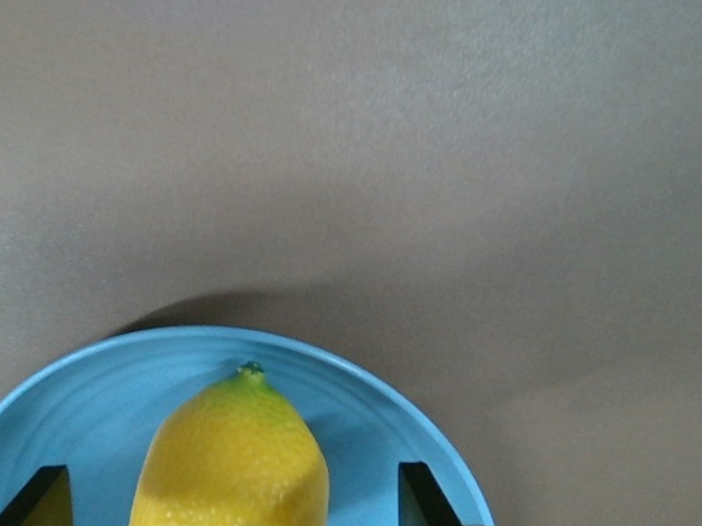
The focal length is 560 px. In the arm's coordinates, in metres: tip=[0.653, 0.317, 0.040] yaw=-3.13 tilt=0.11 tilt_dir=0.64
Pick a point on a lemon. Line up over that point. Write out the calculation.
Lemon: pixel (229, 508)
Going straight down, the gripper lands at: (235, 472)
Error right in the image ≈ 0.000 m
Error up in the image ≈ -0.001 m
Image right, in the arm's axes = (cos(yaw), sin(yaw)) = (cos(-3.13), sin(-3.13)) = (-1.000, -0.012)
Image up, in the arm's axes = (-sin(yaw), cos(yaw)) = (0.012, -1.000)
Move = error right × image right + error up × image up = 0.000 × (-1.000, -0.012) + (-0.001) × (0.012, -1.000) = (0.000, 0.001) m
Goal = tip + move = (0.653, 0.317) + (0.000, 0.001) = (0.653, 0.318) m
Length of the move = √(0.000² + 0.001²) = 0.001 m
Lined up before moving (within 0.02 m)? 0.001 < 0.02, so yes
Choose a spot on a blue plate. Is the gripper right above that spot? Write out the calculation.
Blue plate: pixel (88, 414)
Going straight down, the gripper lands at: (235, 472)
Error right in the image ≈ -0.061 m
Error up in the image ≈ 0.000 m
Image right, in the arm's axes = (cos(yaw), sin(yaw)) = (cos(-3.13), sin(-3.13)) = (-1.000, -0.012)
Image up, in the arm's axes = (-sin(yaw), cos(yaw)) = (0.012, -1.000)
Move = error right × image right + error up × image up = -0.061 × (-1.000, -0.012) + 0.000 × (0.012, -1.000) = (0.061, 0.001) m
Goal = tip + move = (0.653, 0.317) + (0.061, 0.001) = (0.714, 0.318) m
Length of the move = √(0.061² + 0.001²) = 0.061 m
Lined up (within 0.02 m)? 0.061 ≥ 0.02, so no
